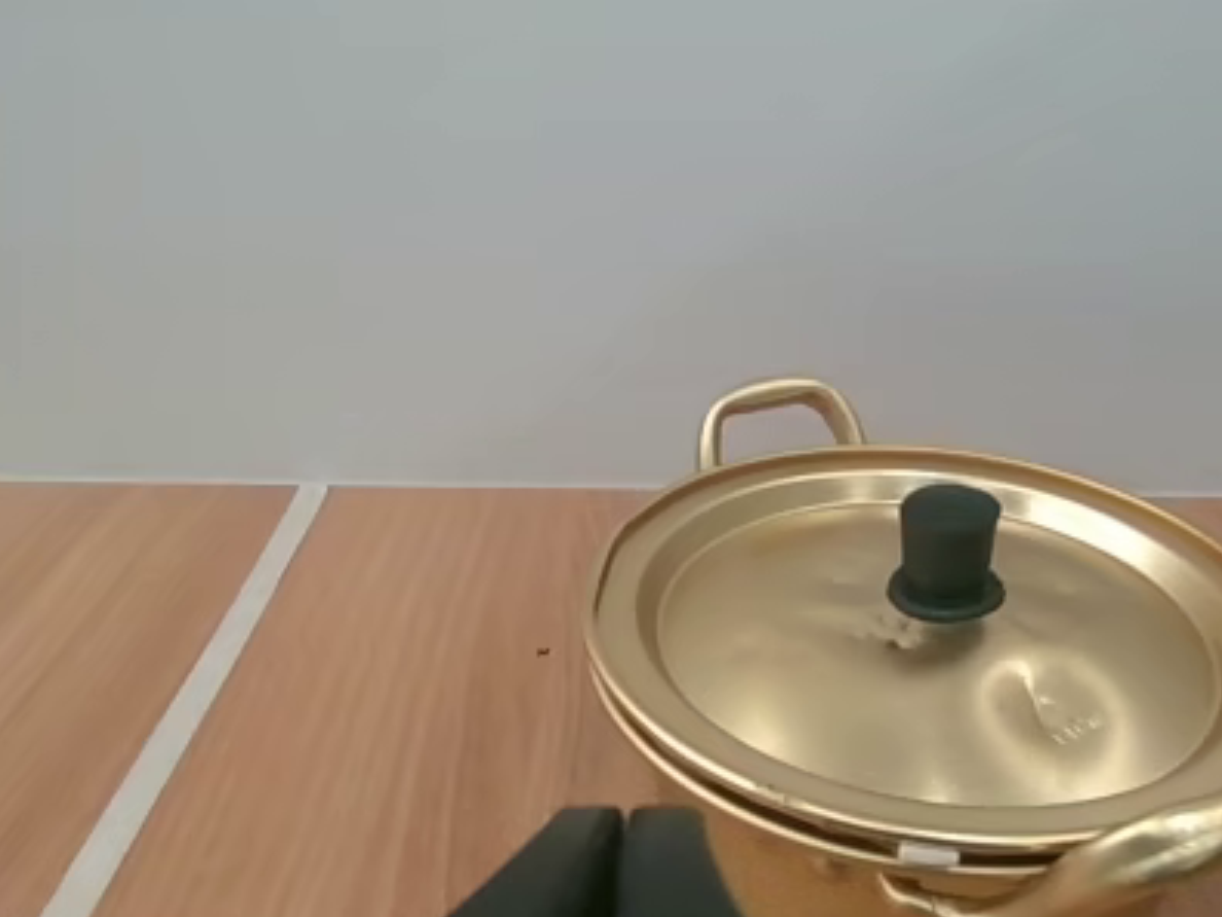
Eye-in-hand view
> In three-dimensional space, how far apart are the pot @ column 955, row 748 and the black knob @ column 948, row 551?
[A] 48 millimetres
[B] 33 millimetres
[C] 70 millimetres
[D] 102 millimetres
A
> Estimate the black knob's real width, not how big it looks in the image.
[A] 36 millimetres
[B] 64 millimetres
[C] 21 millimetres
C
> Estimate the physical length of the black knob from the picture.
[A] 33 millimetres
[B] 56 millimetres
A
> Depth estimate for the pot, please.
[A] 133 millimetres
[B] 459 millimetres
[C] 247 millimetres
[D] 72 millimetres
C
